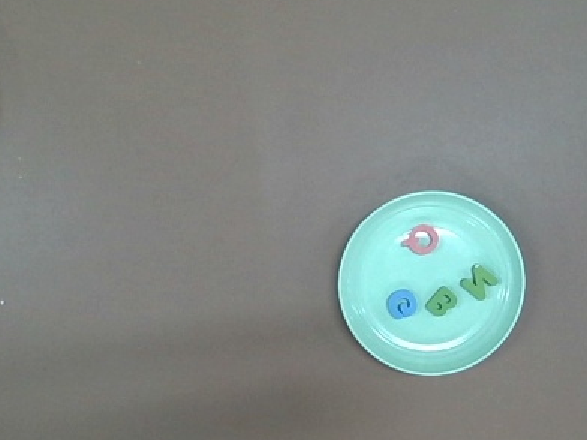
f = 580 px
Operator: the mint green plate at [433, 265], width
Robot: ~19.7cm
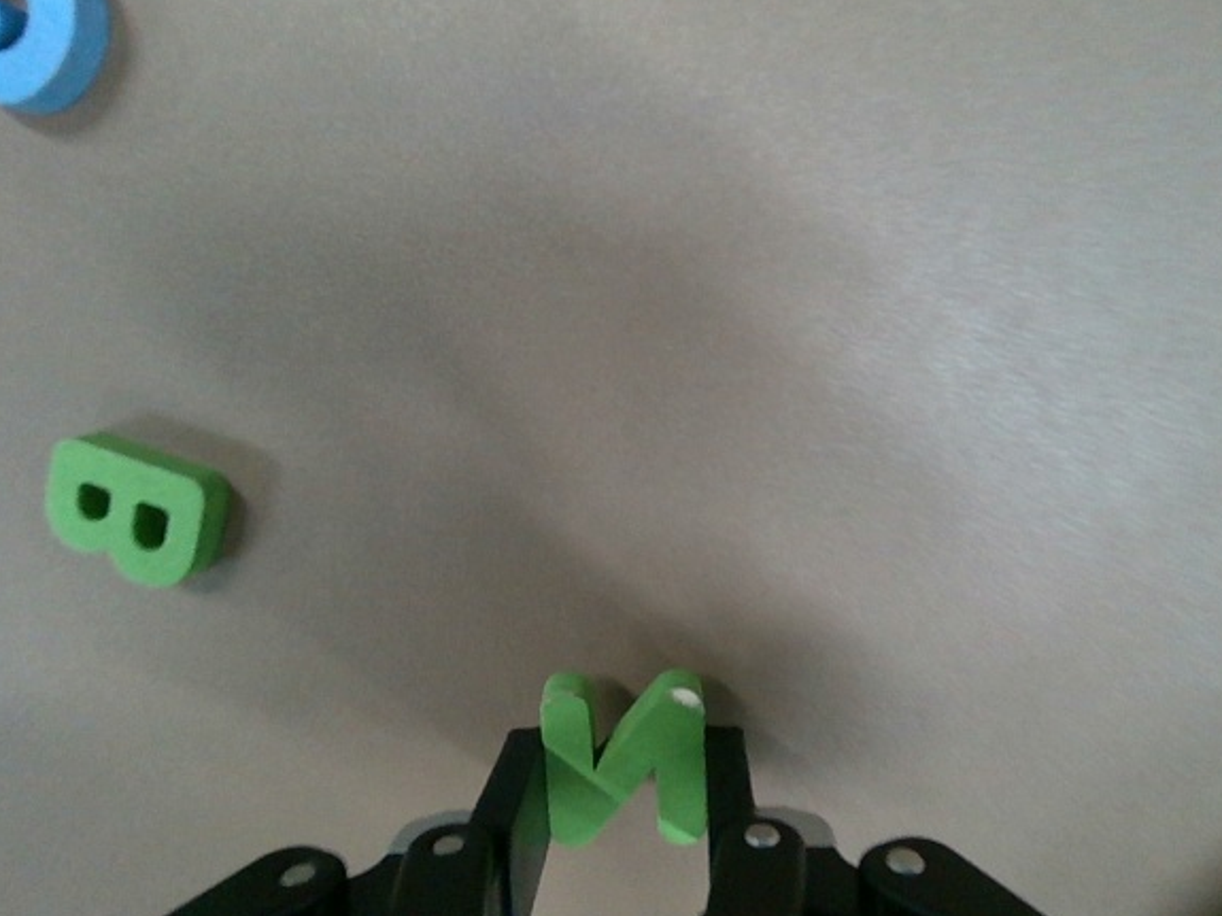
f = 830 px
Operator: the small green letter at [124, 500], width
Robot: ~2.4cm
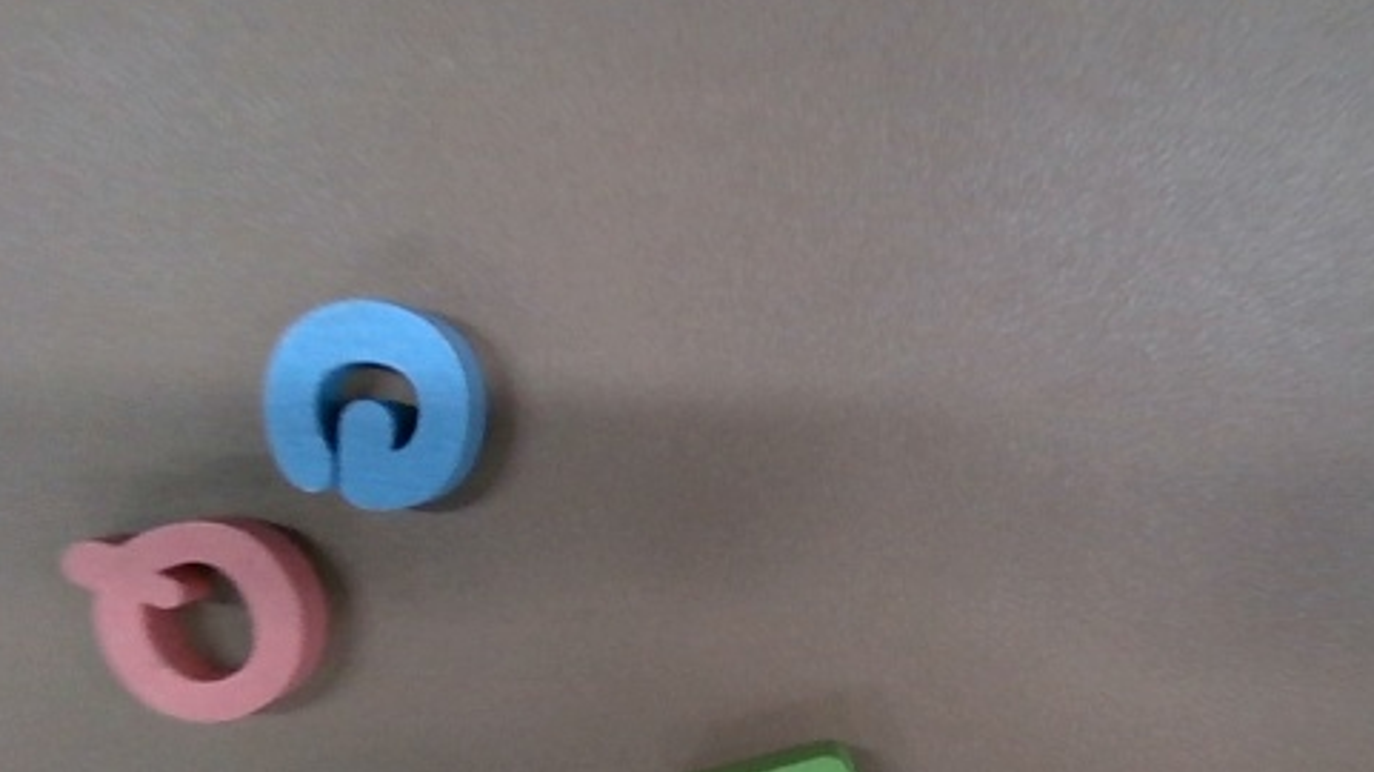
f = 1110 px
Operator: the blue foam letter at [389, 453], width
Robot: ~3.2cm
